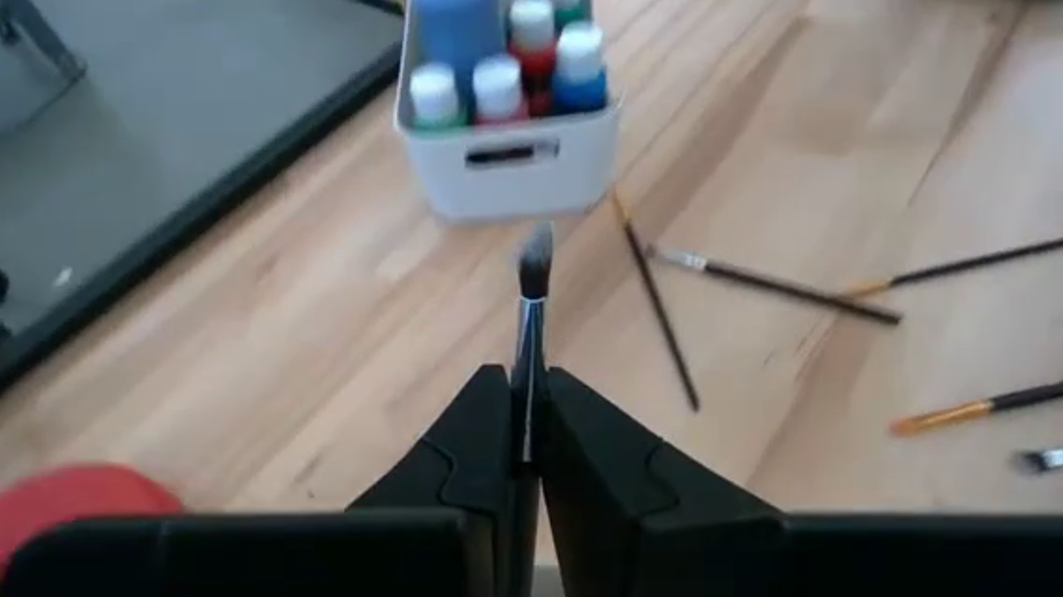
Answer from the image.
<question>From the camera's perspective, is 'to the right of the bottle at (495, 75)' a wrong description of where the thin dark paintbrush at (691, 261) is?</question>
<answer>no</answer>
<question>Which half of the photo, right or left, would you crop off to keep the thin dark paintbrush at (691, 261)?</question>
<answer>left</answer>
